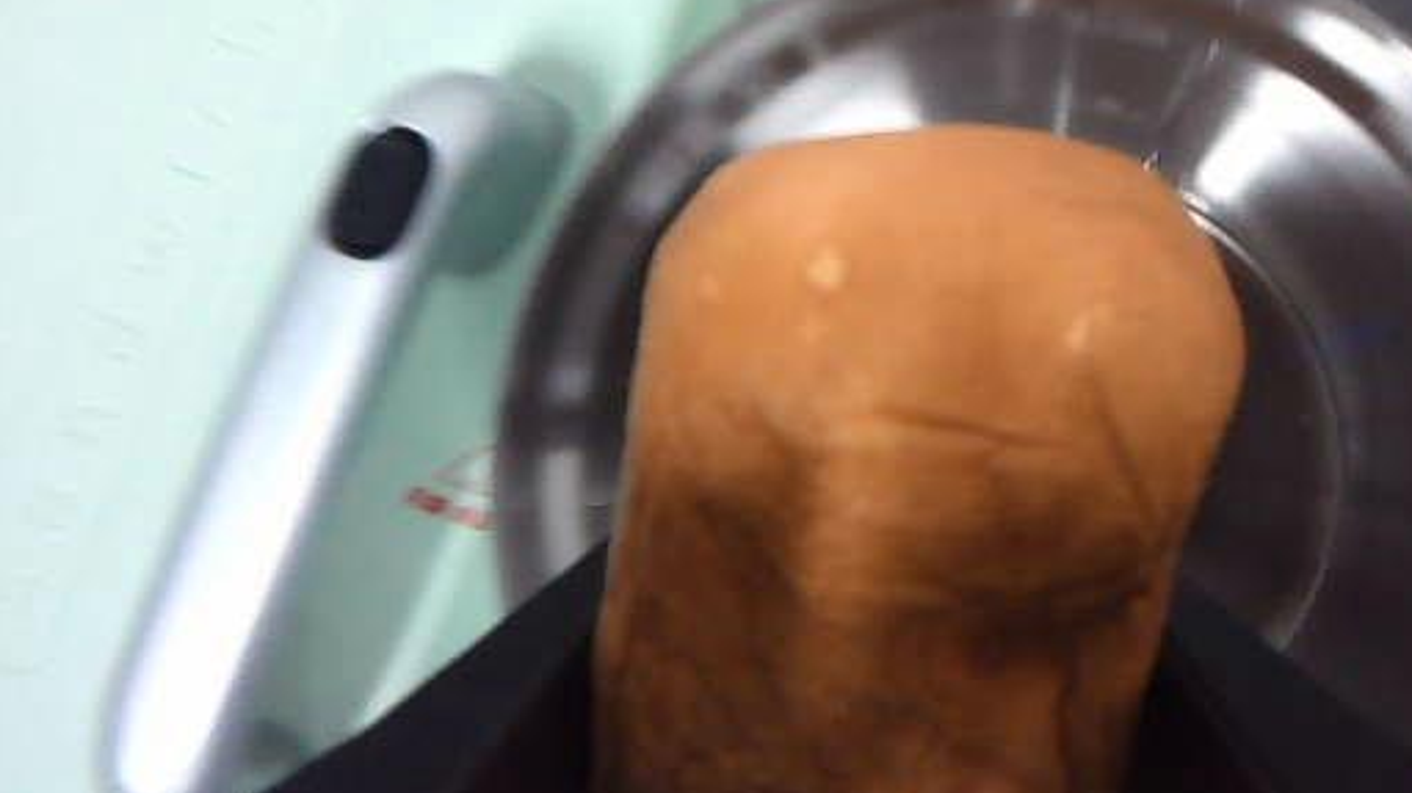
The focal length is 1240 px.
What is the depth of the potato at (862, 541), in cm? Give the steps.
Physical size ~ 4.1 cm
Endpoints: (616, 506), (1169, 585)
Size in pixels = sqrt((1169 - 616)**2 + (585 - 506)**2) = 559 px
Depth = focal length * physical size / size in pixels = 1240 * 4.1 / 559 = 9.1 cm
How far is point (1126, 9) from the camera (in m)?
0.177
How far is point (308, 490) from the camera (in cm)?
20.3
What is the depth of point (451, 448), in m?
0.234
